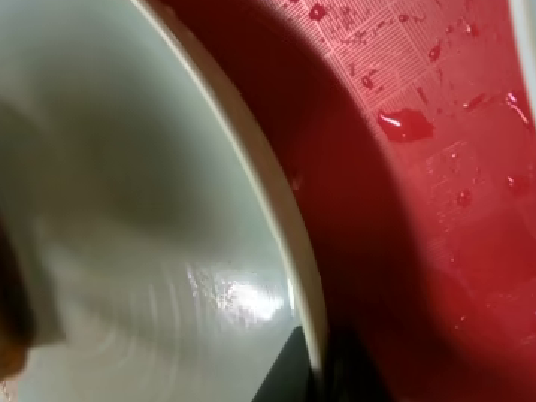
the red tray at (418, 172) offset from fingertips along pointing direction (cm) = 0.6
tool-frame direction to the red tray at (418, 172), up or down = up
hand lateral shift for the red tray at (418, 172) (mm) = right 17
